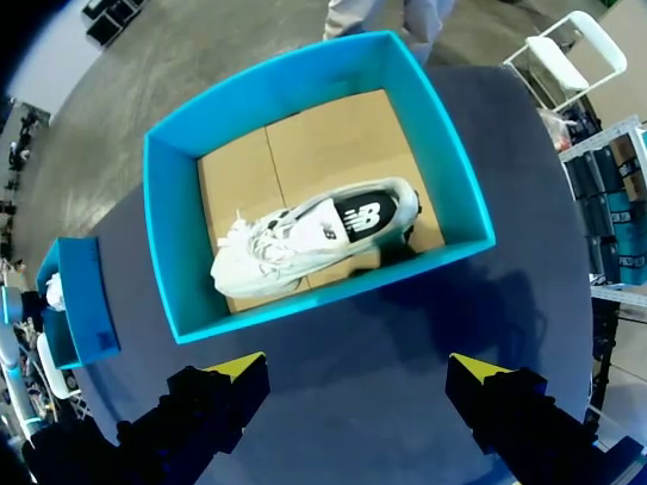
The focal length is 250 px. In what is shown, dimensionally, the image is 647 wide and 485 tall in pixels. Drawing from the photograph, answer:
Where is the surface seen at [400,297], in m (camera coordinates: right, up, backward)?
(0.112, -0.079, -0.345)

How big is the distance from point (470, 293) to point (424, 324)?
8.6 centimetres

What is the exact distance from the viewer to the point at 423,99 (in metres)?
0.242

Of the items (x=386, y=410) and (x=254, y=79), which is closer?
(x=254, y=79)

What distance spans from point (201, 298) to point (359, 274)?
233mm

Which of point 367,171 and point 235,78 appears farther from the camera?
point 367,171

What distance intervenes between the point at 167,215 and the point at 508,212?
517 mm

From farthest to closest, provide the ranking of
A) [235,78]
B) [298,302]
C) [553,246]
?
[553,246] > [235,78] > [298,302]

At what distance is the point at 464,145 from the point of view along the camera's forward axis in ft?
1.131

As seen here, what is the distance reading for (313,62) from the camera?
10.84 inches

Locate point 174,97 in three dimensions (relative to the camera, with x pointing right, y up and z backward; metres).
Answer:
(-1.203, 1.152, -1.469)

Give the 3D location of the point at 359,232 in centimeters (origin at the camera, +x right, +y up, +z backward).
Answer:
(4.5, 1.2, -31.5)

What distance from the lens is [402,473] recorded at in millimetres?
317

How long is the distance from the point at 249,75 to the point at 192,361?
483 millimetres

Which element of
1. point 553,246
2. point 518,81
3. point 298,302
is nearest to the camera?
point 298,302

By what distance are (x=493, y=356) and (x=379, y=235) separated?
297 mm

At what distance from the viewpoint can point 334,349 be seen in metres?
0.356

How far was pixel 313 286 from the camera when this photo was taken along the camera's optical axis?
366mm

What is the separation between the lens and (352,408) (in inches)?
13.58

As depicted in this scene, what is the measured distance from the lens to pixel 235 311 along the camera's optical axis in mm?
381

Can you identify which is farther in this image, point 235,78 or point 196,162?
point 196,162

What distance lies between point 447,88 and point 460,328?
42.0cm

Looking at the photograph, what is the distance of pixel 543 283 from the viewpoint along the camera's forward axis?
0.997 feet
